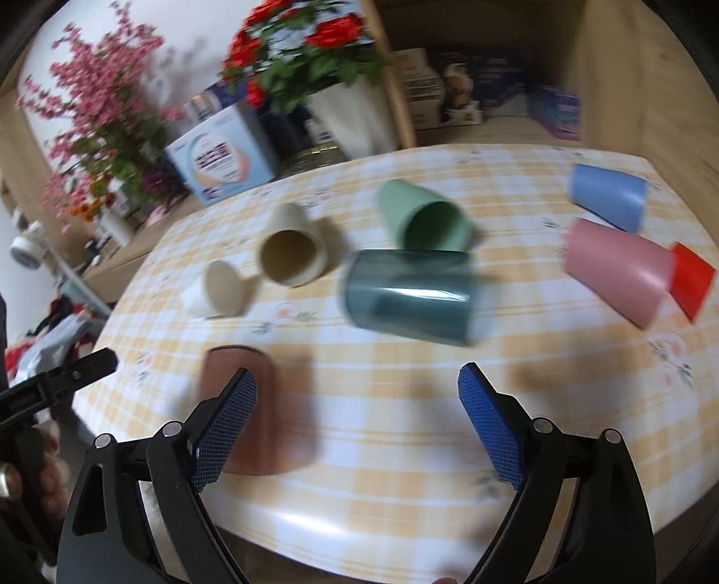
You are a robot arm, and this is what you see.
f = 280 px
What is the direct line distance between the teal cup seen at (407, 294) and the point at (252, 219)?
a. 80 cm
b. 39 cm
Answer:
b
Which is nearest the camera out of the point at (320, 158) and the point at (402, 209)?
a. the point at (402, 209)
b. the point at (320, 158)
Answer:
a
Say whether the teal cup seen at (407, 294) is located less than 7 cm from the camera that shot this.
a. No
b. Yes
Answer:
a
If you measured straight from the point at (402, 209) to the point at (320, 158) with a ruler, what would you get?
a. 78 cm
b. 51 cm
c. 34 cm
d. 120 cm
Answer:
b
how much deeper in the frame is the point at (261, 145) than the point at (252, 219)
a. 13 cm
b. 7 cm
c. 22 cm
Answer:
a
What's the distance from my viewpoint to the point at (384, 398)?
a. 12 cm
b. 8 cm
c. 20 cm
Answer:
c
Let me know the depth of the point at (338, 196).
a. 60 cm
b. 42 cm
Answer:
b
